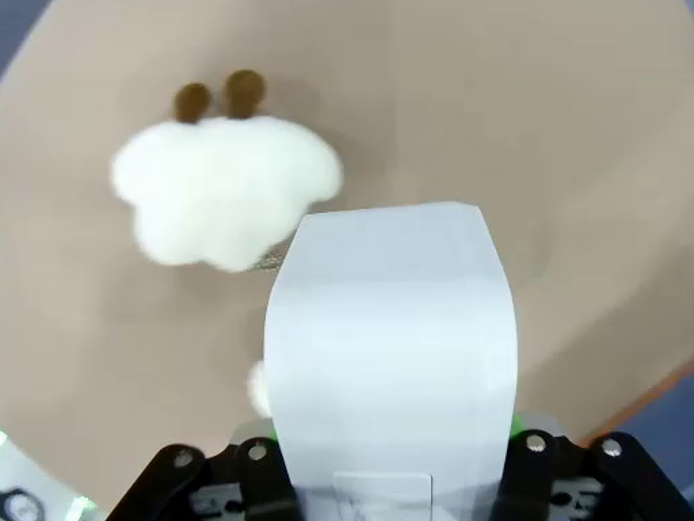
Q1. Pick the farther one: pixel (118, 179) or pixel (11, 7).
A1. Pixel (11, 7) is the more distant one.

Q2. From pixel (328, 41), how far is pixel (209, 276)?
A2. Straight line: 0.141 m.

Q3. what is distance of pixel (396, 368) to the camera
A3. The camera is 0.083 m from pixel (396, 368).

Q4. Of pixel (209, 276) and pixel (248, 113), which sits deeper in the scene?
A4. pixel (209, 276)

